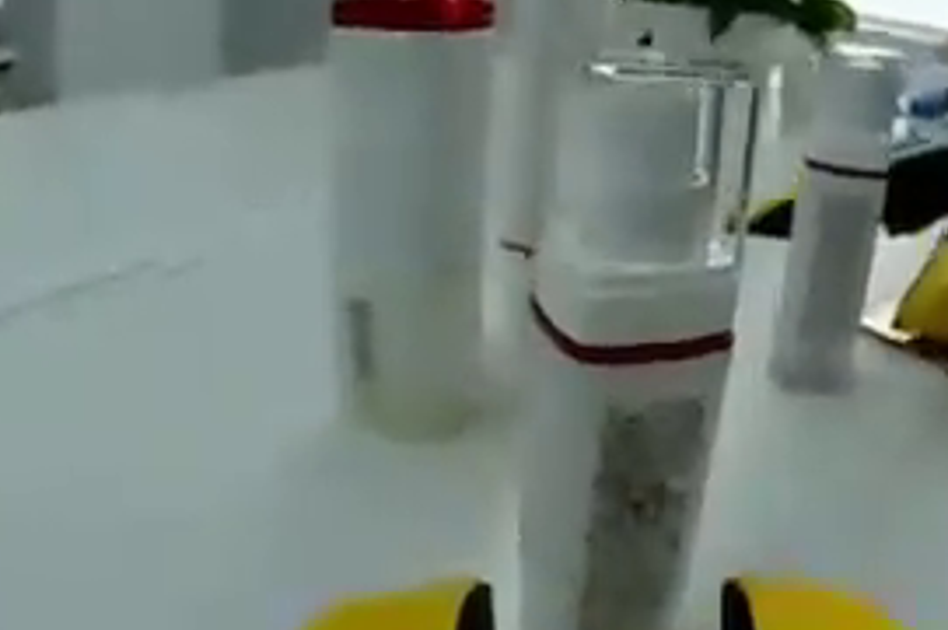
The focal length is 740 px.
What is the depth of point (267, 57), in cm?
338.0
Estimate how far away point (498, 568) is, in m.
0.165
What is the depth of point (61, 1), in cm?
194.3
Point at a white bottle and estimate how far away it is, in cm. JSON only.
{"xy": [407, 43], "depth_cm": 18.2}
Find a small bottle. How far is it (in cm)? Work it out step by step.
Location: (634, 306)
Edges: (534, 361), (725, 380)
Span in pixels = sqrt((725 - 534)^2 + (380 - 361)^2) = 192 px
Physical span: about 2.9 cm
Depth = focal length * physical span / span in pixels = 740 * 2.9 / 192 = 11.2 cm
